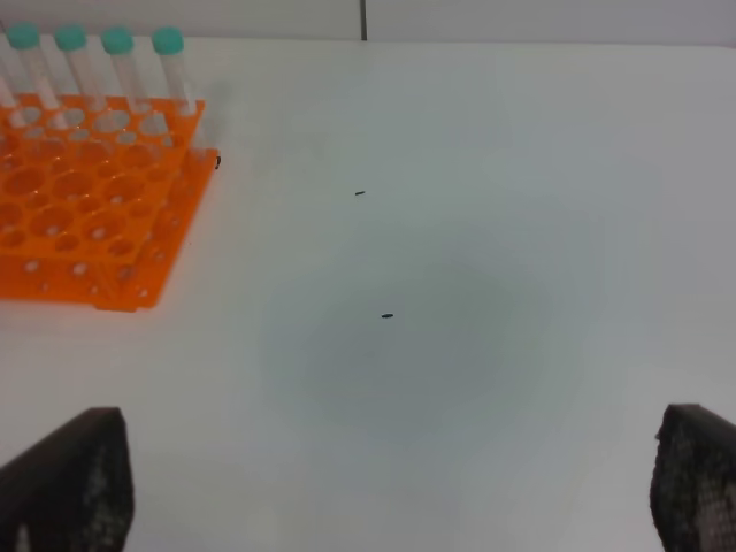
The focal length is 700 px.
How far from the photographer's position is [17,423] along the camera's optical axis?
1.416 ft

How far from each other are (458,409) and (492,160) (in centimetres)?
23.5

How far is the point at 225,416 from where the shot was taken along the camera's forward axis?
1.402ft

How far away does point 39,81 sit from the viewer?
20.60 inches

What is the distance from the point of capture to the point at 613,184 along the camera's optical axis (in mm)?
547

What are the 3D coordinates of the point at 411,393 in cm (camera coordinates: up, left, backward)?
(-7.2, -2.5, -43.2)

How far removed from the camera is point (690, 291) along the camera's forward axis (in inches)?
18.74

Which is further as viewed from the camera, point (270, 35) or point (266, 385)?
point (270, 35)

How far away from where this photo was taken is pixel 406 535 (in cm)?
37.6

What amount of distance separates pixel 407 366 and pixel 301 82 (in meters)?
0.330

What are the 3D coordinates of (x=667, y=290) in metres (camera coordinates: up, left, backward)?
(-0.009, -0.200, -0.477)

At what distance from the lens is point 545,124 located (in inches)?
23.62

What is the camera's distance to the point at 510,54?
67.2 centimetres

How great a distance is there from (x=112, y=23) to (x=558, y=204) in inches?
19.51

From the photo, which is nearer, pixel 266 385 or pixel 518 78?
pixel 266 385

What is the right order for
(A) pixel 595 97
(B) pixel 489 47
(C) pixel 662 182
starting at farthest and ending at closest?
(B) pixel 489 47 > (A) pixel 595 97 > (C) pixel 662 182

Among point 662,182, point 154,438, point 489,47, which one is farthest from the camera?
point 489,47

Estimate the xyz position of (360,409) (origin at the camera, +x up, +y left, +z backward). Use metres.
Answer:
(-0.081, 0.006, -0.426)

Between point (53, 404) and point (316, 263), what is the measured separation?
0.193 m

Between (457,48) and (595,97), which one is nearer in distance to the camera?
(595,97)

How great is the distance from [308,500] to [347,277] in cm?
16.4

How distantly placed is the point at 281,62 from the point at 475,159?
230 millimetres

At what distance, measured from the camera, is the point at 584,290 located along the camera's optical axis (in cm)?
48.0
